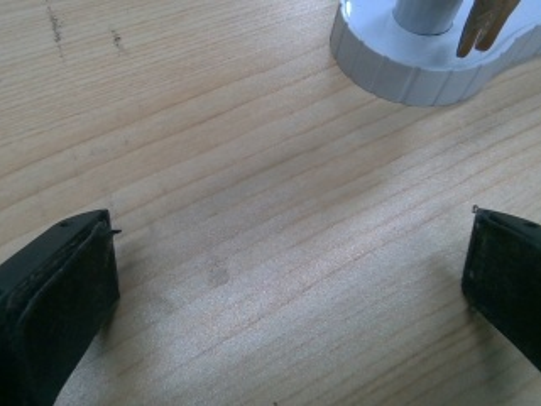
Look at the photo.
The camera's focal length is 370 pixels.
Between the point at column 484, row 229 and the white stand at column 431, row 58, the one closer to the camera is the point at column 484, row 229.
The direct distance between the white stand at column 431, row 58 and the point at column 386, row 71 works out to 1.4 centimeters.
Checking the point at column 212, row 32 against the point at column 381, row 61, the farther from the camera turns out to be the point at column 212, row 32.
From the lens, the point at column 467, row 88 is about 12.2 centimeters away.
Along the camera's viewing axis, the point at column 491, row 85 is 13.0 centimeters out.
From the lens, the point at column 386, row 71 is about 11.8 centimeters away.
